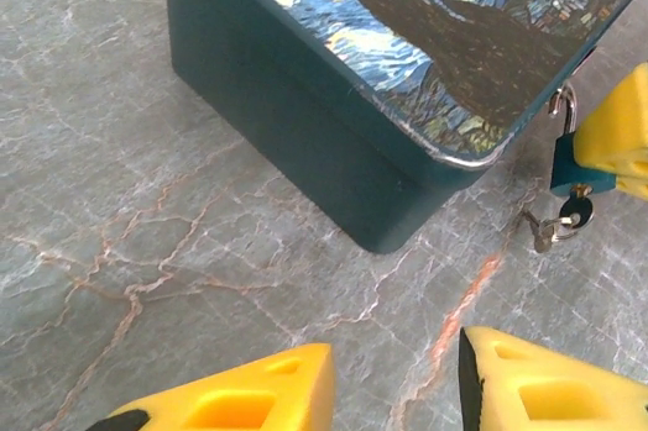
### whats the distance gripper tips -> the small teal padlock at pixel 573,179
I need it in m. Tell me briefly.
0.118 m, roughly.

